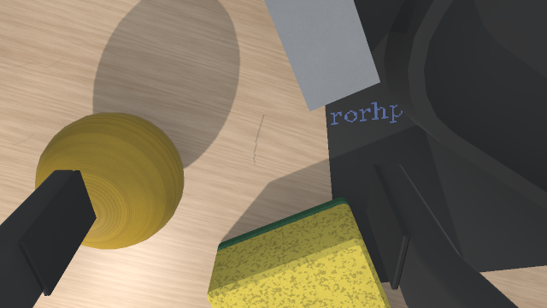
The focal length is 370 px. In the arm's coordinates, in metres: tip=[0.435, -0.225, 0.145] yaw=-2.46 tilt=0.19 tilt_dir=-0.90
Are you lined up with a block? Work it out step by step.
Block: pixel (324, 48)
Spot straight below the gripper: (248, 110)
Error right in the picture ≈ 0.030 m
Error up in the picture ≈ 0.031 m
Picture right, in the arm's axes = (cos(yaw), sin(yaw)) = (cos(-2.46), sin(-2.46)) = (-0.777, -0.630)
Picture up, in the arm's axes = (-sin(yaw), cos(yaw)) = (0.630, -0.777)
Move = error right × picture right + error up × picture up = 0.030 × (-0.777, -0.630) + 0.031 × (0.630, -0.777) = (-0.004, -0.043) m
New position = tip + move = (0.435, -0.225) + (-0.004, -0.043) = (0.431, -0.268) m
Length of the move = √((-0.004)² + (-0.043)²) = 0.043 m
Lined up (within 0.02 m)? 0.043 ≥ 0.02, so no
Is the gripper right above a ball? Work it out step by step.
Ball: pixel (119, 175)
Spot straight below the gripper: (248, 110)
Error right in the picture ≈ -0.043 m
Error up in the picture ≈ -0.009 m
Picture right, in the arm's axes = (cos(yaw), sin(yaw)) = (cos(-2.46), sin(-2.46)) = (-0.777, -0.630)
Picture up, in the arm's axes = (-sin(yaw), cos(yaw)) = (0.630, -0.777)
Move = error right × picture right + error up × picture up = -0.043 × (-0.777, -0.630) + (-0.009) × (0.630, -0.777) = (0.028, 0.034) m
New position = tip + move = (0.435, -0.225) + (0.028, 0.034) = (0.463, -0.191) m
Length of the move = √(0.028² + 0.034²) = 0.044 m
Lined up (within 0.02 m)? 0.044 ≥ 0.02, so no
